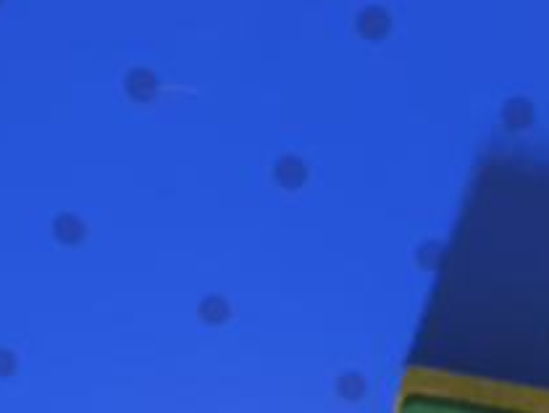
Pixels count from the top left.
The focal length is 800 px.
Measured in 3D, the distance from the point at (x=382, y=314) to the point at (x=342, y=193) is 35 millimetres.
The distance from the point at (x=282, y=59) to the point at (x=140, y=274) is 69 millimetres.
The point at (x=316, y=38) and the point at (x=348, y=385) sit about 93 millimetres from each other.
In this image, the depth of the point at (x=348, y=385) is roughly 220 millimetres.
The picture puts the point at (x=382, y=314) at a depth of 216 millimetres.
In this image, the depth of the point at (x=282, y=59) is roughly 212 millimetres.
